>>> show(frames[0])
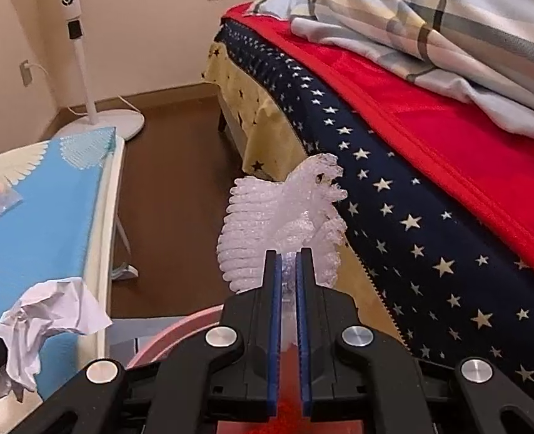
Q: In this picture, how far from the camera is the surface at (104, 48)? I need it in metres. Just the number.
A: 1.389
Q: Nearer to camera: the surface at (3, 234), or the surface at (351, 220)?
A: surface at (351, 220)
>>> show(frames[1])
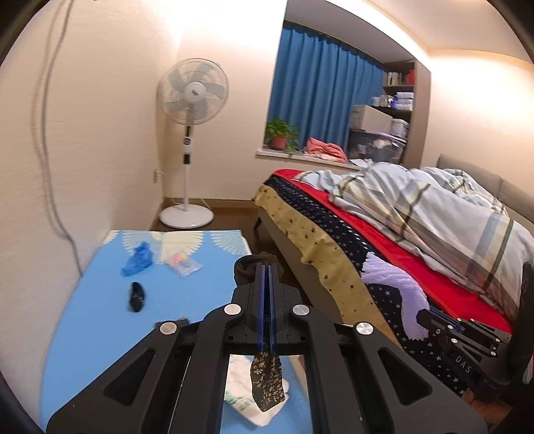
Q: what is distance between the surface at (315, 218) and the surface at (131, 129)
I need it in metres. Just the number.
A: 0.816
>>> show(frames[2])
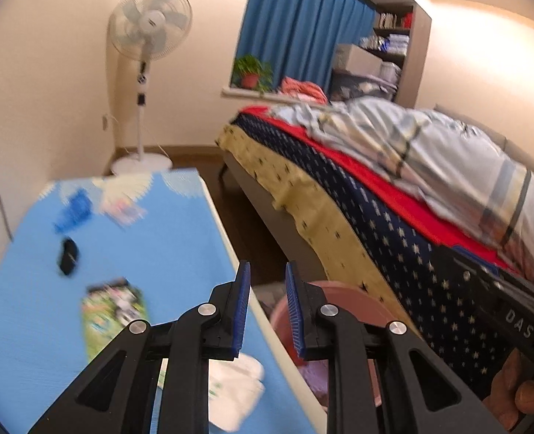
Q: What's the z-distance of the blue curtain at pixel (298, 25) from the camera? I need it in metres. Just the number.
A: 1.690
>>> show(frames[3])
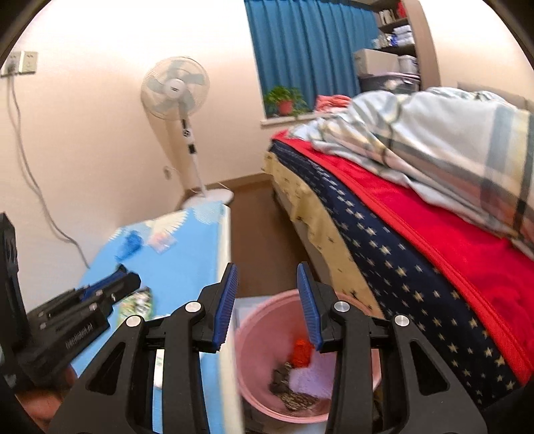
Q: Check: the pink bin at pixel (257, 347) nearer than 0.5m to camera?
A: Yep
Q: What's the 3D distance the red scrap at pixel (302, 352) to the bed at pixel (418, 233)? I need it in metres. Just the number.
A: 0.373
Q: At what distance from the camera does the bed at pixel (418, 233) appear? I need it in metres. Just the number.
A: 0.211
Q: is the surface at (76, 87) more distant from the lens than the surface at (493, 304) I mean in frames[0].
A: Yep
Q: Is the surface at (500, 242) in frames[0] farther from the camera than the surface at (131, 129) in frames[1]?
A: Nope
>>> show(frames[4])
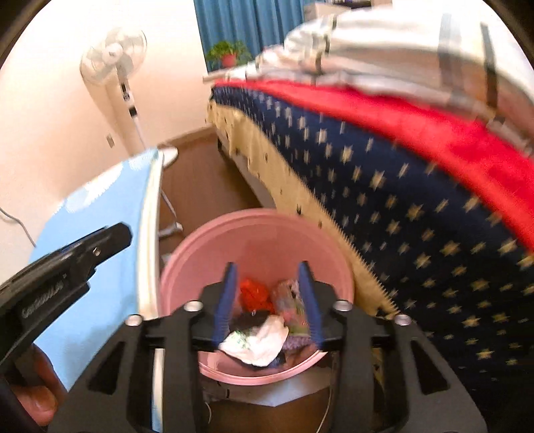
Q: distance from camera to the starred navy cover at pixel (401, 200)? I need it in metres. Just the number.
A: 0.133
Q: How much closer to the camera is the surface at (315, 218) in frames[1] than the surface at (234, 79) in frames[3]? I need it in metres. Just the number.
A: 0.573
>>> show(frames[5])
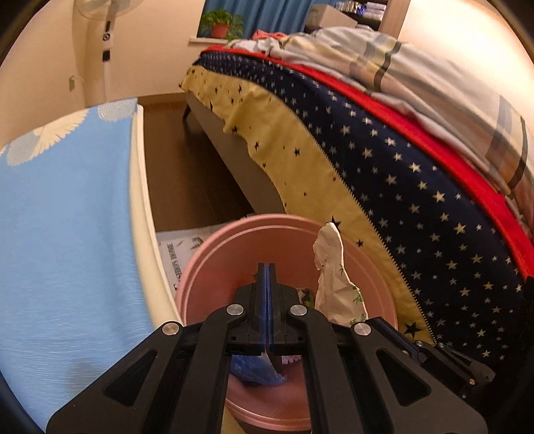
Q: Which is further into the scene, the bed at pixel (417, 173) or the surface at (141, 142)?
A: surface at (141, 142)
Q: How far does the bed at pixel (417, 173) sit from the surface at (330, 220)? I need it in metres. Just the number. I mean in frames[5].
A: 0.142
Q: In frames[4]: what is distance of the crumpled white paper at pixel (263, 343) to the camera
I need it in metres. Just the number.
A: 0.329
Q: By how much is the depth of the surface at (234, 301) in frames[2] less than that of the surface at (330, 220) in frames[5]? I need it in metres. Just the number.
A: 0.201
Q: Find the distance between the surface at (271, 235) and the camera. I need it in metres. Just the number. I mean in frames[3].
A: 1.096
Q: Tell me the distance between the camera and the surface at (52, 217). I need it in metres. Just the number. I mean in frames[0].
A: 0.427
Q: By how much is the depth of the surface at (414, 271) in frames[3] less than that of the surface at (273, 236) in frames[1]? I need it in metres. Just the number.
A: 0.901
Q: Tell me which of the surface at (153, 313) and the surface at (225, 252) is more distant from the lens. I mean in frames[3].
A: surface at (225, 252)
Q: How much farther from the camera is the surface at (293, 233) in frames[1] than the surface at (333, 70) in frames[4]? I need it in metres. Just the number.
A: 0.600
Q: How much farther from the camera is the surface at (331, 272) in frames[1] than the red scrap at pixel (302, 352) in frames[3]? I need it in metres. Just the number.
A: 0.177
